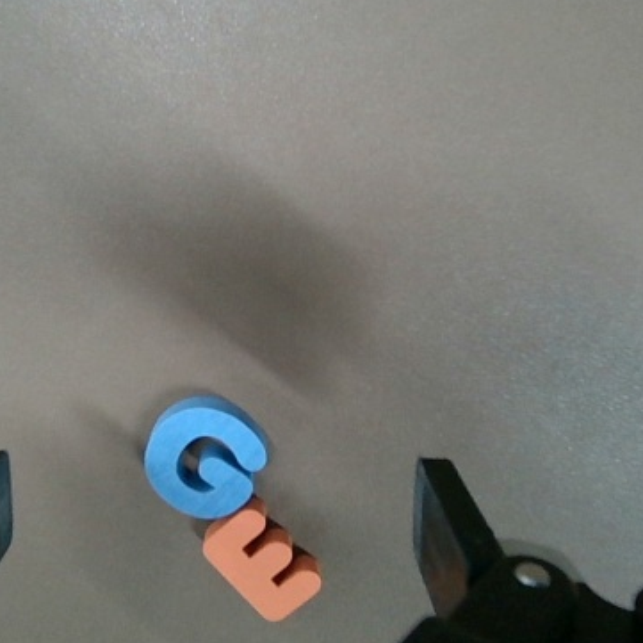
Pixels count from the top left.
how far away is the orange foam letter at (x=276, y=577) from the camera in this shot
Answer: ~7.7 inches
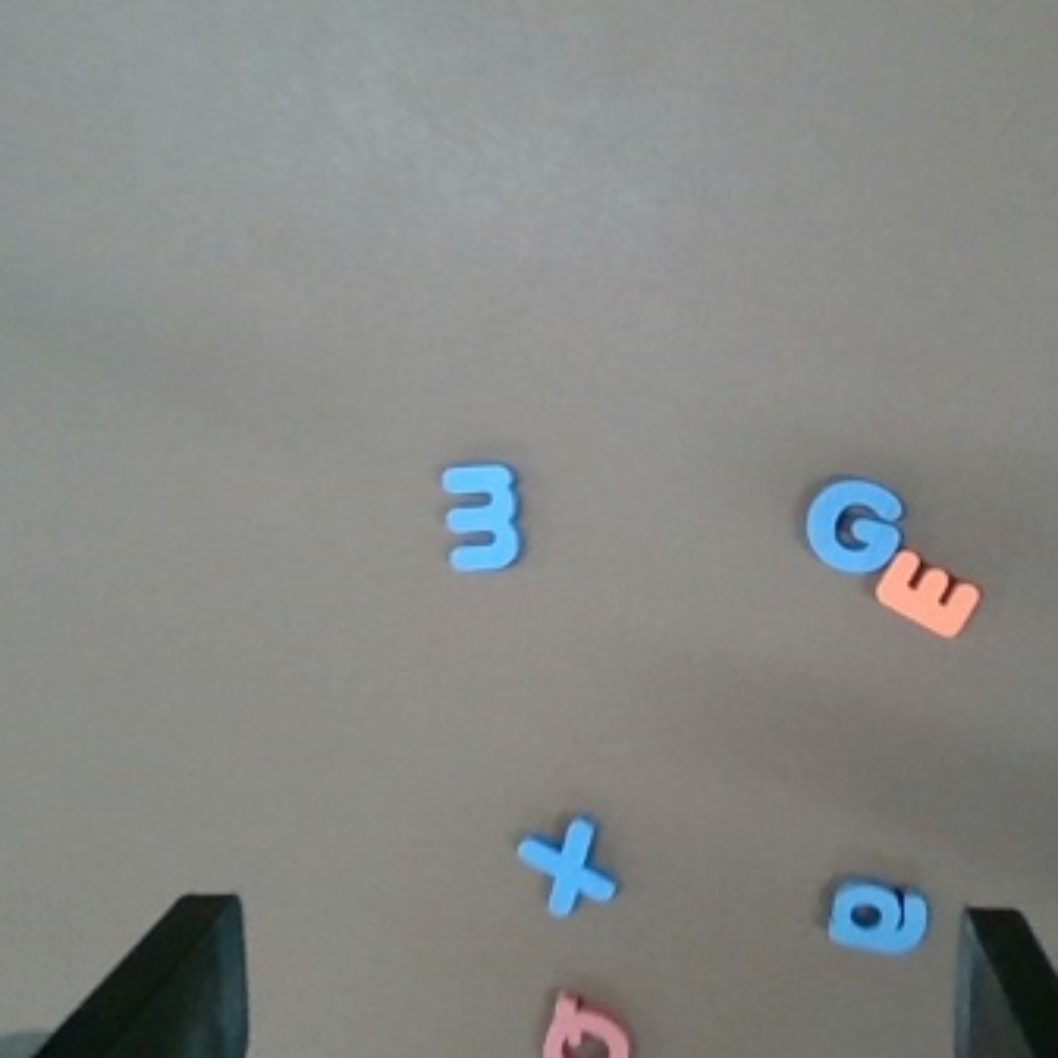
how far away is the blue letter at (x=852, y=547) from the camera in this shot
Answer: ~16.7 inches
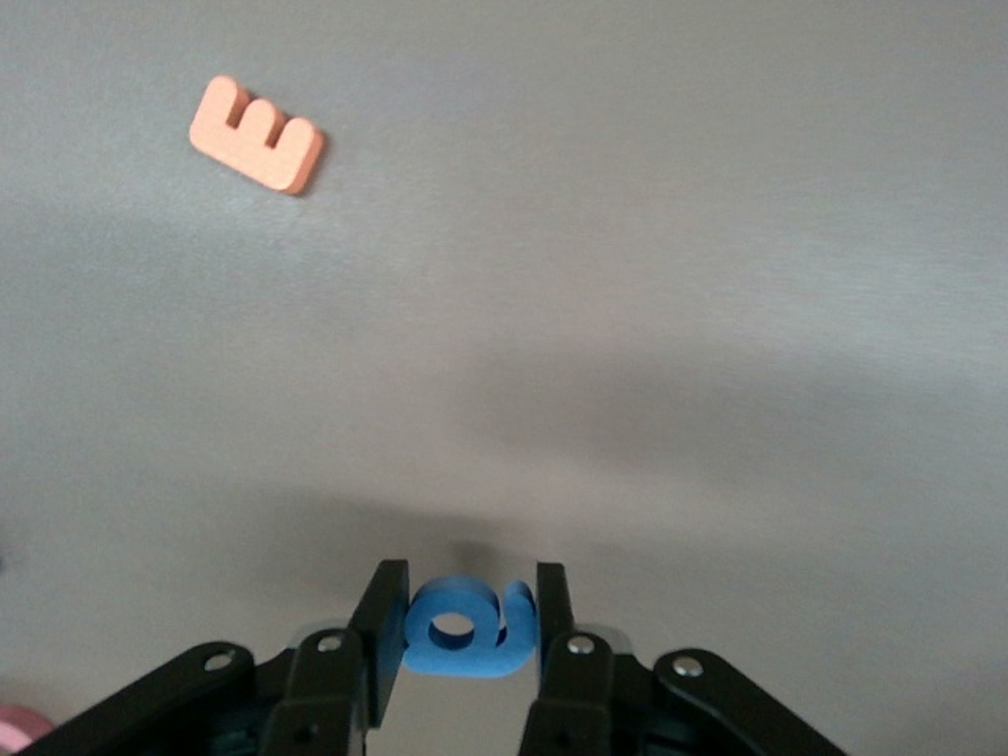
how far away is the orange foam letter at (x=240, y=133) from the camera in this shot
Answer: ~6.4 inches
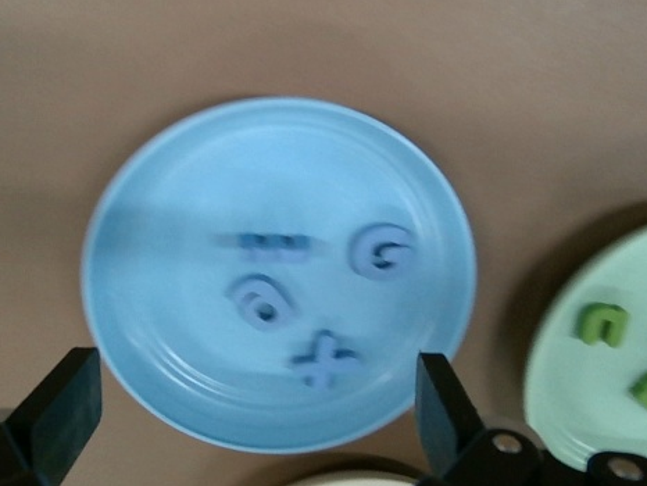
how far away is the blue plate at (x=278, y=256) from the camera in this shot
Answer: ~11.3 inches
